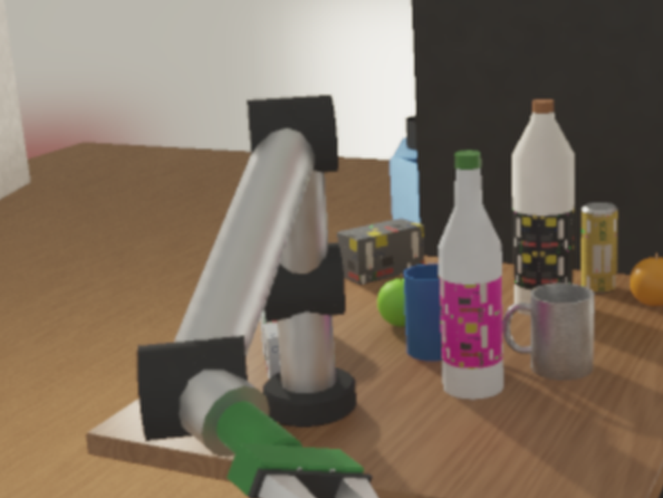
Relative to the camera, the box near (381, 250) is deeper than the mug near (557, 330) by 1.4 feet.
Between the can near (598, 247) and the point at (587, 71), the greater distance from the camera belongs to the point at (587, 71).
Of the two, the bottle near (542, 205) and the point at (488, 268), the farther is the bottle near (542, 205).
For the point at (493, 201) versus the point at (586, 319), the deeper object is the point at (493, 201).
The point at (269, 169) sits 3.9 feet from the camera.
